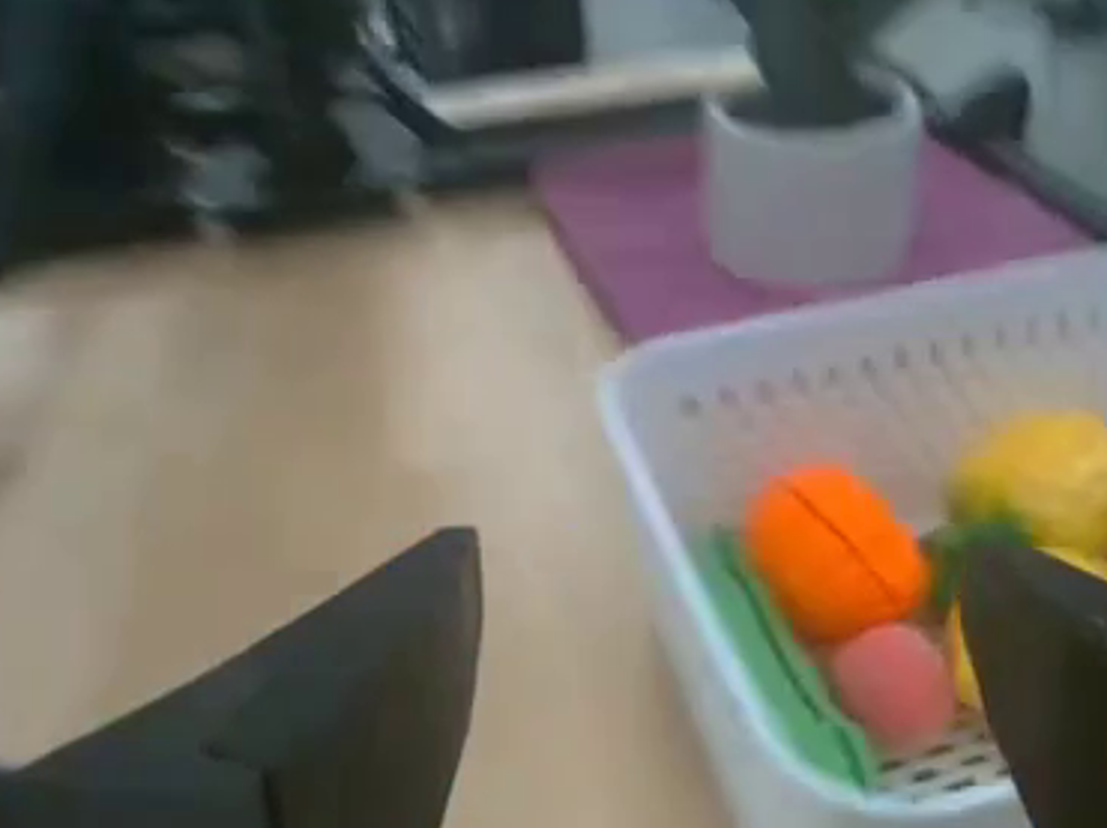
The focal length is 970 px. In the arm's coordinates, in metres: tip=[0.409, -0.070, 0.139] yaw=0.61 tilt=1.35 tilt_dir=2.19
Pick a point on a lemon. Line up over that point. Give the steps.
Lemon: at (1051, 473)
Spot straight below the gripper: below the image
Error right in the image ≈ 0.104 m
Error up in the image ≈ 0.137 m
Image right, in the arm's axes = (cos(yaw), sin(yaw)) = (cos(0.61), sin(0.61)) = (0.820, 0.573)
Image up, in the arm's axes = (-sin(yaw), cos(yaw)) = (-0.573, 0.820)
Move = error right * image right + error up * image up = 0.104 * (0.820, 0.573) + 0.137 * (-0.573, 0.820) = (0.007, 0.172) m
Goal = tip + move = (0.409, -0.070) + (0.007, 0.172) = (0.416, 0.102) m
Distance to move = sqrt(0.007^2 + 0.172^2) = 0.172 m
Lined up before moving (within 0.02 m)? 0.172 >= 0.02, so no
